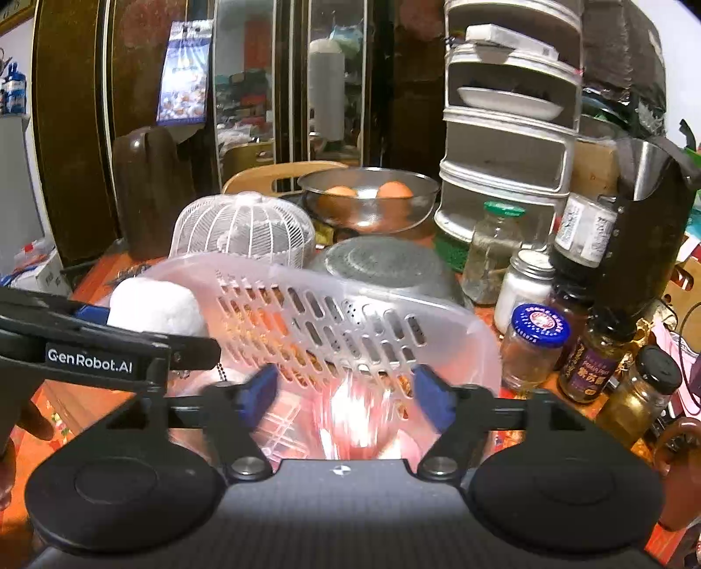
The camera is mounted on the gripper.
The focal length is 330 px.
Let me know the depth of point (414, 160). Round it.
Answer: The camera is 120 centimetres from point (414, 160).
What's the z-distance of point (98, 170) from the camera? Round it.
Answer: The camera is 82 centimetres from point (98, 170).
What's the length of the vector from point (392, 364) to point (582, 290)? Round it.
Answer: It comes to 23 centimetres.
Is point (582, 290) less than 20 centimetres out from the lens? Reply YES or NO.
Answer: NO
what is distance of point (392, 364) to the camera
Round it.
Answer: Depth: 25 centimetres.
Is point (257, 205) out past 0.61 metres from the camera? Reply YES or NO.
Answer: NO
